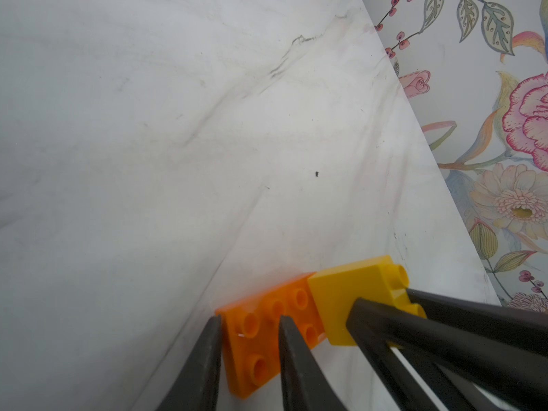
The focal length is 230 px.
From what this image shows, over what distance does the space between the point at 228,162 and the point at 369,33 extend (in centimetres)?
42.6

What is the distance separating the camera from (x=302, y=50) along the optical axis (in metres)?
0.228

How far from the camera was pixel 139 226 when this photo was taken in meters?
0.089

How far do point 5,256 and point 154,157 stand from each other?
0.191 ft

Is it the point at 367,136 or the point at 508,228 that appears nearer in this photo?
the point at 367,136

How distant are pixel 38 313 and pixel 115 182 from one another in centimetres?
4.6

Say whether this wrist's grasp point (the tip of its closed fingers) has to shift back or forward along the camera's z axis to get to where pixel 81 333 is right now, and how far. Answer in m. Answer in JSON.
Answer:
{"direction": "back", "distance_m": 0.027}

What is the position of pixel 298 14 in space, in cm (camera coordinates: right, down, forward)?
(2.5, -19.2, 24.6)

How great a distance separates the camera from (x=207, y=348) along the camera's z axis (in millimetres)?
74

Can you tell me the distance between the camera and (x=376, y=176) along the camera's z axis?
0.829 ft

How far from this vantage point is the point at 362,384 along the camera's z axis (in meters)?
0.149

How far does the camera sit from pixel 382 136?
0.981ft

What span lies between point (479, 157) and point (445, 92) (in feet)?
0.420

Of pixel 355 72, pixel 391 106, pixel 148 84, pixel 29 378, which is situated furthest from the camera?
pixel 391 106

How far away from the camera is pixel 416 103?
0.498 m

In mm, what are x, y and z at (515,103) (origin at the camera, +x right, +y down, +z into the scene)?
(389, -155, 412)

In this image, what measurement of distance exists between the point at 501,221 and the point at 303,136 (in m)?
0.470

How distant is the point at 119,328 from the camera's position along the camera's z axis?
0.249ft

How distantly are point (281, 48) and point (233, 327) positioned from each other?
20.9 cm

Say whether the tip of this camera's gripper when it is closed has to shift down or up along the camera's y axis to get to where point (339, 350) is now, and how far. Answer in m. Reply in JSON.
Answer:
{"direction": "down", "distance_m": 0.032}

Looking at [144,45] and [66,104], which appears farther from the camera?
[144,45]

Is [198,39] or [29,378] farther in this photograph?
[198,39]

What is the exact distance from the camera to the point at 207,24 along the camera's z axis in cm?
14.9

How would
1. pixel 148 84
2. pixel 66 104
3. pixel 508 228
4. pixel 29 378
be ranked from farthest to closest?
pixel 508 228
pixel 148 84
pixel 66 104
pixel 29 378

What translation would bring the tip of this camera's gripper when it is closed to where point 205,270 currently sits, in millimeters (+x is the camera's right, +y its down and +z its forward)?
(-22, -21, 6)

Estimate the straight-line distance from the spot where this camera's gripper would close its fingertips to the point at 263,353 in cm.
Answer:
0.9

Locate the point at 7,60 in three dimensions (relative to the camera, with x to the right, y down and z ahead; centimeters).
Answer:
(-9.7, -5.0, 7.3)
